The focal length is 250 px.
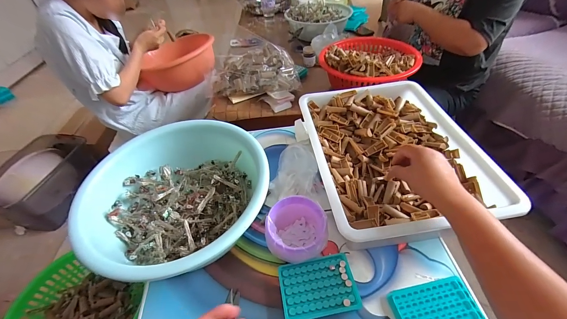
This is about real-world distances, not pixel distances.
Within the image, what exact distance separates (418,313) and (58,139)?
163.2cm

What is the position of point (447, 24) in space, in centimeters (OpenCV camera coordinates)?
(56.3, -46.2, 86.6)

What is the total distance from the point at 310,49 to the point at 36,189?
4.194 feet

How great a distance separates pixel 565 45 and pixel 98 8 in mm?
1905

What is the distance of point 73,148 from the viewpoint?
125.0cm

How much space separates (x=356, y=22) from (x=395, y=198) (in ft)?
3.76

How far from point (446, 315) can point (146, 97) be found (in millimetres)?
1152

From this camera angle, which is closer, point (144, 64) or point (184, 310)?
point (184, 310)

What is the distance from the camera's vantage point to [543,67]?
1.00 meters

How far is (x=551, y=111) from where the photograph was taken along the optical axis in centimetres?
90.7

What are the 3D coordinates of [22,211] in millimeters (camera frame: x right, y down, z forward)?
(-1057, 212, 1023)

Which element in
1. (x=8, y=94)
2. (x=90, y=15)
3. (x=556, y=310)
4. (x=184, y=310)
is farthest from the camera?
(x=8, y=94)

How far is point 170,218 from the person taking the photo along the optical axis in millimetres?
523

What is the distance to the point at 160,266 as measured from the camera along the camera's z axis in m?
0.41

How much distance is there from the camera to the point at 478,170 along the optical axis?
19.53 inches

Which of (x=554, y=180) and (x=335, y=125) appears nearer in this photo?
(x=335, y=125)

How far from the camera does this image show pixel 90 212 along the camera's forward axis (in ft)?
1.55

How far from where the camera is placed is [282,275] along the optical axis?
465 millimetres

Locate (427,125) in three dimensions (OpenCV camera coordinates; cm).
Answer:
(33.9, -7.9, 59.5)

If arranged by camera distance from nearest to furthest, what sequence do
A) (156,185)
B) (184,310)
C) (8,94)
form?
(184,310) < (156,185) < (8,94)

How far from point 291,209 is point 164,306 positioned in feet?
0.99

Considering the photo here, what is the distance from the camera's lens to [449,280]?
0.44 meters

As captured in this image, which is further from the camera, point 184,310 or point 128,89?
point 128,89
